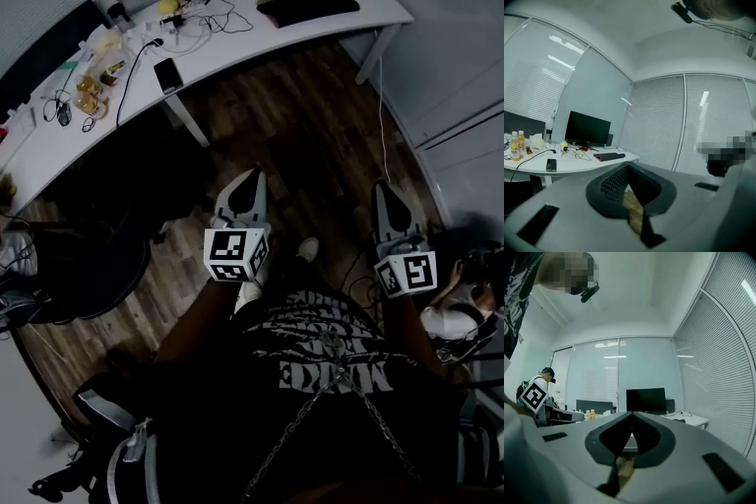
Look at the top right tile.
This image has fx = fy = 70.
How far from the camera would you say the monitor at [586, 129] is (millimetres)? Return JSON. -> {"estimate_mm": 944}
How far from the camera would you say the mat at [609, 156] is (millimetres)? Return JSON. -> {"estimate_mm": 862}
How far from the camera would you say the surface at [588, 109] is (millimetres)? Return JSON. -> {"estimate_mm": 1094}
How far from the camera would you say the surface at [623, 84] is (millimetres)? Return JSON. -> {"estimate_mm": 1654}
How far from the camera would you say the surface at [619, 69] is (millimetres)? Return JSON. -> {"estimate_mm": 1451}
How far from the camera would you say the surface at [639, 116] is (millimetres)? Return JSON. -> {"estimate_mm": 1539}
